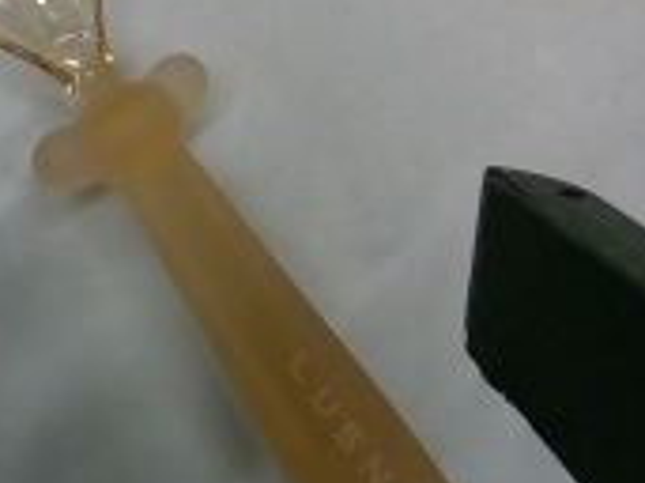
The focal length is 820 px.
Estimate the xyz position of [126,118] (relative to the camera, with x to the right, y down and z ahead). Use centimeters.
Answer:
(-2.7, -1.7, 11.1)

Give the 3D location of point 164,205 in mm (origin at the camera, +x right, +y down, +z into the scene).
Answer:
(-22, -5, 113)

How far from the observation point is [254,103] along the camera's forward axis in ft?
0.407

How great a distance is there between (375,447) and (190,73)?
5.8 cm

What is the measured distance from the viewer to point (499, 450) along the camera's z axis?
0.134m

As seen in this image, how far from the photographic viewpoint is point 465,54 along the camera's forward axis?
0.443 feet

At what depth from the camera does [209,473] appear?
120mm

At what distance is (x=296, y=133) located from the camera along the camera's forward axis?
12.6 centimetres

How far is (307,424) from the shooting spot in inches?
4.41

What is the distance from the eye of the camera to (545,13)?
0.139m

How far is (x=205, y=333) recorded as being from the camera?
0.114 metres

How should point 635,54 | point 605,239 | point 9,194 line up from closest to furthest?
point 605,239
point 9,194
point 635,54

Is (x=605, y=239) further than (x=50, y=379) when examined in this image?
No

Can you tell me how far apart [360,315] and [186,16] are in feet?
0.171

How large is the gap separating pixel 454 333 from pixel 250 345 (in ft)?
0.117

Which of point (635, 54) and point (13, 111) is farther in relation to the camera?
point (635, 54)

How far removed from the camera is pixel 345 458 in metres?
0.113

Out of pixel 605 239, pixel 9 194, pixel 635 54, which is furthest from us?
pixel 635 54

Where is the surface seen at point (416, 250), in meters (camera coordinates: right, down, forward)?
(0.014, 0.001, 0.131)

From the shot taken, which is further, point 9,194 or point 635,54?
point 635,54

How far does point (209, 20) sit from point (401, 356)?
0.059 meters

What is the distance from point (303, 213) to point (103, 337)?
0.035 metres
